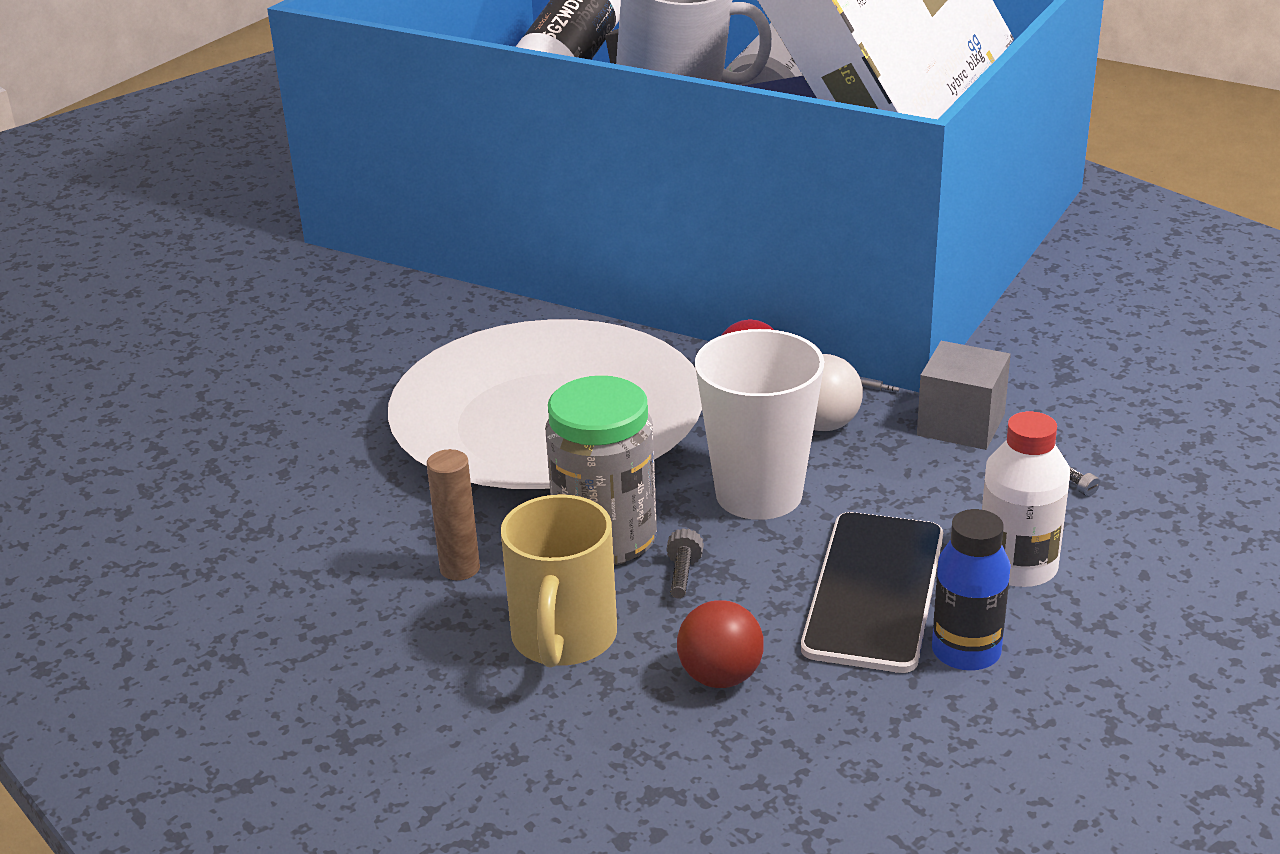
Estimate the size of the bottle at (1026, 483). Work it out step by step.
True size ≈ 11.6 cm
Endpoints: (1015, 585), (1034, 412)
Size in the image = √((1034 − 1015)² + (585 − 412)²) = 174 px
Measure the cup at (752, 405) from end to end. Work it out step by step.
True size ≈ 12.9 cm
Endpoints: (734, 514), (765, 329)
Size in the image = √((765 − 734)² + (514 − 329)²) = 188 px
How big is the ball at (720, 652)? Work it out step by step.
True size ≈ 5.1 cm
Endpoints: (720, 600), (720, 687)
Size in the image = 687 − 600 = 87 px
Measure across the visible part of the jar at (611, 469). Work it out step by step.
True size ≈ 6.7 cm
Endpoints: (549, 472), (653, 467)
Size in the image = √((653 − 549)² + (472 − 467)²) = 104 px
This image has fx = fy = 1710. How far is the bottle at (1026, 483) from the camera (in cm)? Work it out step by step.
Distance from the camera = focal length × true size / size in the image = 1710 × 11.6 / 174 = 114.0 cm
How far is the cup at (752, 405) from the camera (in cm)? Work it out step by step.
Distance from the camera = focal length × true size / size in the image = 1710 × 12.9 / 188 = 117.3 cm
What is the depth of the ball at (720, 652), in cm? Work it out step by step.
Distance from the camera = focal length × true size / size in the image = 1710 × 5.1 / 87 = 100.2 cm
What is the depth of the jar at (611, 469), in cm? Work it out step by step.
Distance from the camera = focal length × true size / size in the image = 1710 × 6.7 / 104 = 110.2 cm
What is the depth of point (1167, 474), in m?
1.206
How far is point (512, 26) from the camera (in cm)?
176.1
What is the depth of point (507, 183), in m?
1.404
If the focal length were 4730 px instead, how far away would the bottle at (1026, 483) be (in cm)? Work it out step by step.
Distance from the camera = focal length × true size / size in the image = 4730 × 11.6 / 174 = 315.3 cm
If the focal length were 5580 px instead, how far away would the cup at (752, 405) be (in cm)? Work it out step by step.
Distance from the camera = focal length × true size / size in the image = 5580 × 12.9 / 188 = 382.9 cm
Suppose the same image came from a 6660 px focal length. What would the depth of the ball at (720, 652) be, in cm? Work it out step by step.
Distance from the camera = focal length × true size / size in the image = 6660 × 5.1 / 87 = 390.4 cm
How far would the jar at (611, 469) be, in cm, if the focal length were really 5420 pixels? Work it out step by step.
Distance from the camera = focal length × true size / size in the image = 5420 × 6.7 / 104 = 349.2 cm
